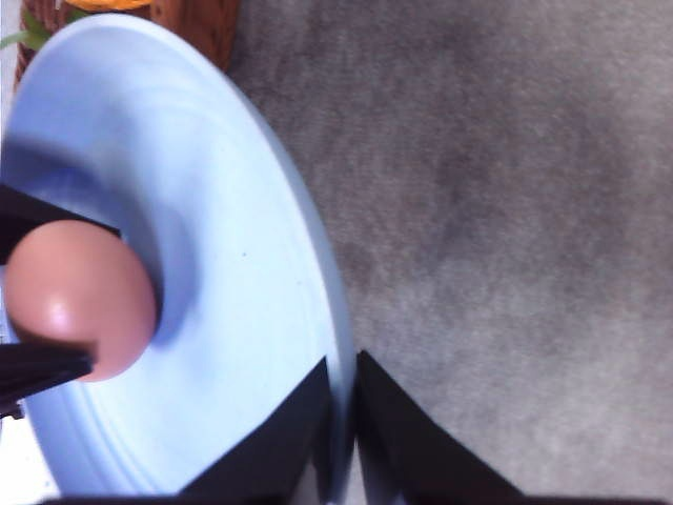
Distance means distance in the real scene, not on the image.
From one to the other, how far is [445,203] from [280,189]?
114 millimetres

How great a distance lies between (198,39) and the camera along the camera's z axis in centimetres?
25.3

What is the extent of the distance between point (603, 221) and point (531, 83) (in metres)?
0.06

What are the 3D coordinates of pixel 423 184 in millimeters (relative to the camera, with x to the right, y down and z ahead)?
(34, -29, 205)

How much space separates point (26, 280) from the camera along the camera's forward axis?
15.5 centimetres

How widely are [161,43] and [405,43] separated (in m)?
0.12

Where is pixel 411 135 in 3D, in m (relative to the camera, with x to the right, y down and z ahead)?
(0.029, -0.051, 0.209)

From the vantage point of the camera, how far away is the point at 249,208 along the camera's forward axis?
0.14 meters

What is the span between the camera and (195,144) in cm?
15.3

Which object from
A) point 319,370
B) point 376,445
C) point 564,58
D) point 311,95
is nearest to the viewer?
point 376,445

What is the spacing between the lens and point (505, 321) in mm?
183

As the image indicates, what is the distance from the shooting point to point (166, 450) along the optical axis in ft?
0.60

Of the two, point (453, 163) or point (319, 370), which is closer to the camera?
point (319, 370)

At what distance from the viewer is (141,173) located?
177 millimetres

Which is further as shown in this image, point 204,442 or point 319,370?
point 204,442

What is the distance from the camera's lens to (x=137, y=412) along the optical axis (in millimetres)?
198

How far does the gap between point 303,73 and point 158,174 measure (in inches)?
4.42

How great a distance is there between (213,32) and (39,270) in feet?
0.56

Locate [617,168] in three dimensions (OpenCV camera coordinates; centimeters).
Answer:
(9.1, -2.8, 16.1)

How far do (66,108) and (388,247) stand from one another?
0.14m

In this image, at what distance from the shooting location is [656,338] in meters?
0.15

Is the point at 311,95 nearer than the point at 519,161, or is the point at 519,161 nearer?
the point at 519,161

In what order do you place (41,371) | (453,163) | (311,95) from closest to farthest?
1. (41,371)
2. (453,163)
3. (311,95)
